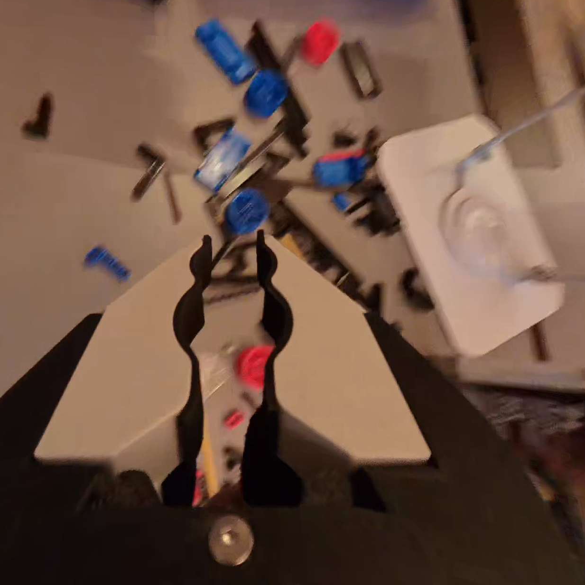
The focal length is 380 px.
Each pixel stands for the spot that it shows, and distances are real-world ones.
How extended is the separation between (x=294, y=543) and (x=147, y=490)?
0.075 feet

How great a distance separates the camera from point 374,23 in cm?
40.7

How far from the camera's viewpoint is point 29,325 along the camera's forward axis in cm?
23.0

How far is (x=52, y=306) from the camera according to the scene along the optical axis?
0.238 metres

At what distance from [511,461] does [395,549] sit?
1.15 inches

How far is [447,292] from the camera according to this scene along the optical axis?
1.288 feet

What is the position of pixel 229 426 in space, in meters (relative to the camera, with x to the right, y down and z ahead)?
(-0.047, 0.096, 0.277)

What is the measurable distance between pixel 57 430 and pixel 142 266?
0.223 metres

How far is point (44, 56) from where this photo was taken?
253 mm

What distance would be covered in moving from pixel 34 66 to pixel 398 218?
32.6 cm

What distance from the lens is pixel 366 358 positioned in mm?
86

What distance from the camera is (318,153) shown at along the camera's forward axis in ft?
1.159

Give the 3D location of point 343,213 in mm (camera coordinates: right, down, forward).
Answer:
(44, -73, 356)

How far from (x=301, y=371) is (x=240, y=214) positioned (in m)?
0.230

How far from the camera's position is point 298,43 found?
348 mm

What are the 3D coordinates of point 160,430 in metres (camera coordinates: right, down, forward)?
(-0.024, 0.024, 0.066)

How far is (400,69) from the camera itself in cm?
41.3
